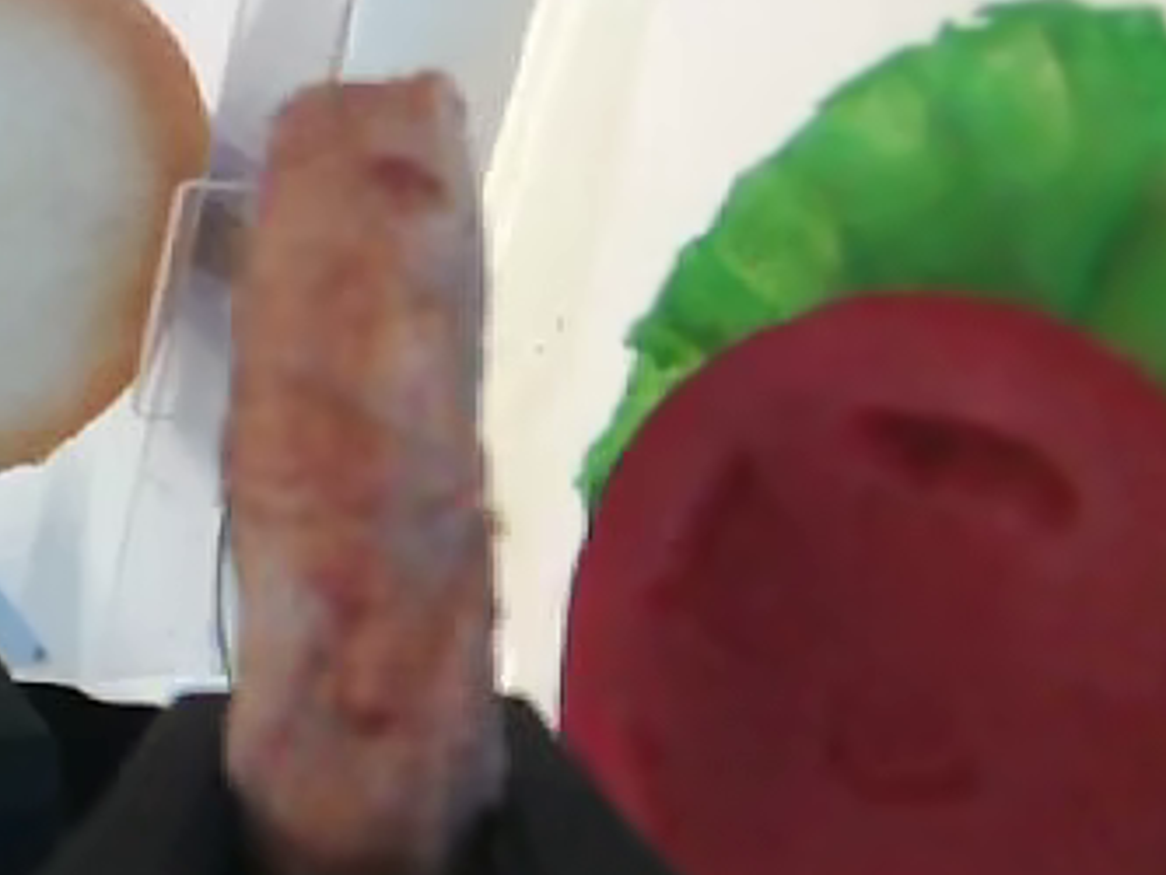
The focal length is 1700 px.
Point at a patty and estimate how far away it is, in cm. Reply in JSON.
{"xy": [358, 474], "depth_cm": 9.6}
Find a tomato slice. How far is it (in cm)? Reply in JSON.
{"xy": [968, 722], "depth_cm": 14.9}
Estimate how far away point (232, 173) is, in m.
0.294
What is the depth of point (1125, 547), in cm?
13.6
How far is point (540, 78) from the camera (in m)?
0.237
